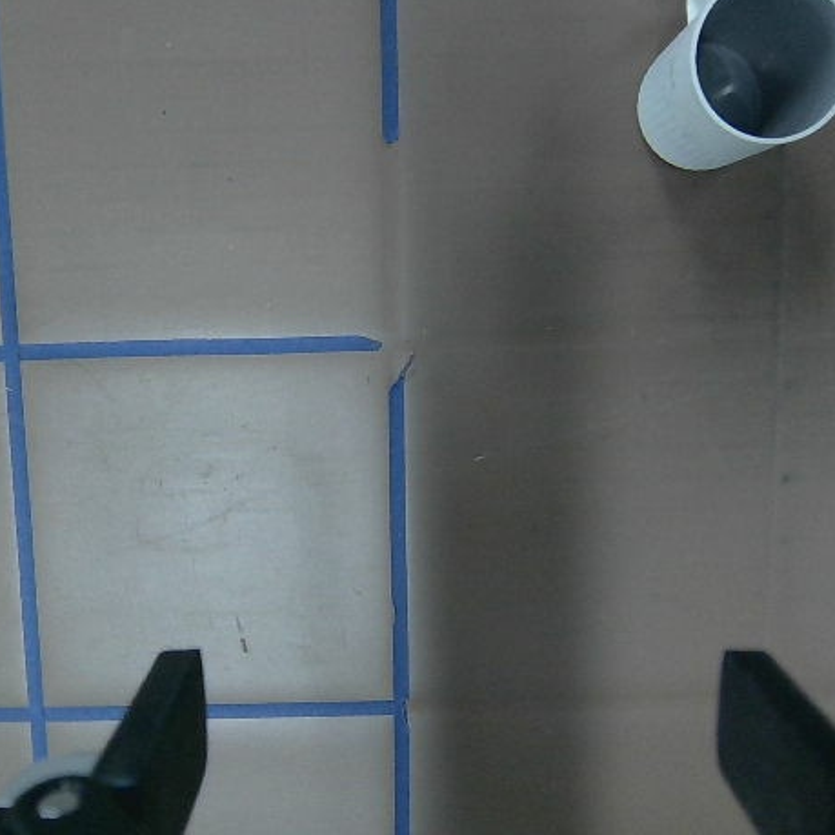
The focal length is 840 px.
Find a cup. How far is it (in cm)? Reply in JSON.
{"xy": [759, 70], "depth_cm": 48.7}
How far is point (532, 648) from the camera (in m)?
0.545
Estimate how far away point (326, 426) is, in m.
0.531
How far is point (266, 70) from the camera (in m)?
0.507
